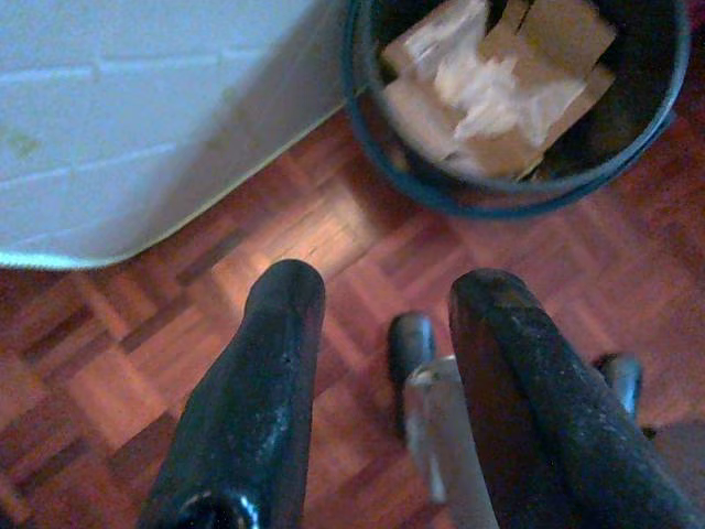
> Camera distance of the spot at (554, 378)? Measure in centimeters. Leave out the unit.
6
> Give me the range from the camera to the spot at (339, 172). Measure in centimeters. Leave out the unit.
63
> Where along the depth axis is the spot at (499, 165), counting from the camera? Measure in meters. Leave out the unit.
0.44
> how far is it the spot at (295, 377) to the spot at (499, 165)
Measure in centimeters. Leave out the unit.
42
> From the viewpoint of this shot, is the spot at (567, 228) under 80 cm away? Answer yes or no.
Yes
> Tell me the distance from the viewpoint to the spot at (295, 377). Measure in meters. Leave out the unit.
0.06
